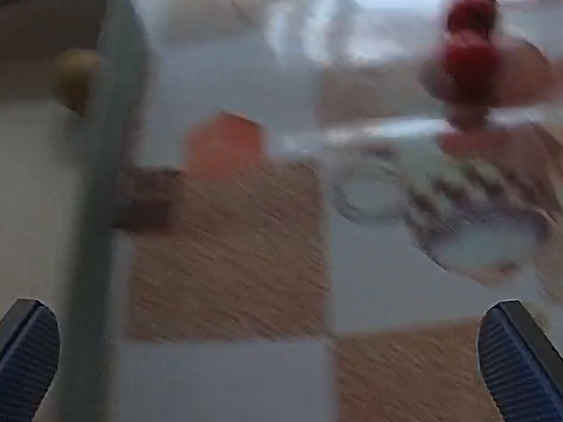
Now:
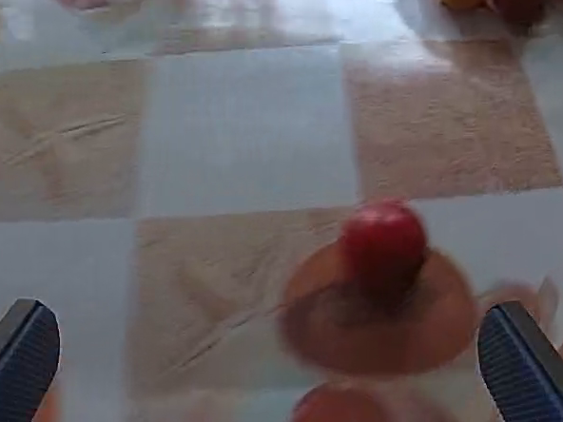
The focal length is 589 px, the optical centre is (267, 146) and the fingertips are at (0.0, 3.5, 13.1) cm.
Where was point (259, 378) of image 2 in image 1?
[411, 112]
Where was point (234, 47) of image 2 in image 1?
out of view
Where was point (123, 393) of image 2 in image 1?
[314, 130]
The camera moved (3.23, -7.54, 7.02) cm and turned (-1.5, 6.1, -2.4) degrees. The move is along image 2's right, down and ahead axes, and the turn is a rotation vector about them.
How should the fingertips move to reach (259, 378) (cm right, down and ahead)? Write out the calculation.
Same point in image 1: (411, 112)
Lens distortion: large, but it mostly cancels out here
Without the rotation = (411, 112) rotated by (1.5, -6.1, 2.4) degrees = (348, 102)
Disparity in y = 102 - 378 = -276 px
Pixels from centre = 102 - 146 = -44 px
Depth = (focal length · move down - pixels from centre · move ahead) / disparity = (589 · (-7.54) - (-44) · 7.02) / (-276) = (-4441.06 - (-308.88)) / (-276) = -4132.18 / (-276) = 15.0 cm
Right of the camera ≈ -0.2 cm
Down from the camera ≈ 6.3 cm
Offset = (right, down, depth) - fingertips = (-0.2, 6.3, 15.0) - (0.0, 3.5, 13.1) = (-0.2, 2.8, 1.9) cm
If I closed now, would that point be between the fingertips? no
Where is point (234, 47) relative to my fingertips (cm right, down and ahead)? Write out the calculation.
Same point in image 1: out of view, so can't triangulate
Depth ≈ 20.5 cm
Right of the camera = (x - centre x) · depth / focal length = (234 - 267) · 20.5 / 589 = -1.1 cm
Down from the camera = (y - centre y) · depth / focal length = (47 - 146) · 20.5 / 589 = -3.4 cm
Offset = (right, down, depth) - fingertips = (-1.1, -3.4, 20.5) - (0.0, 3.5, 13.1) = (-1.1, -6.9, 7.4) cm
If I closed now, would that point be between the fingertips? no
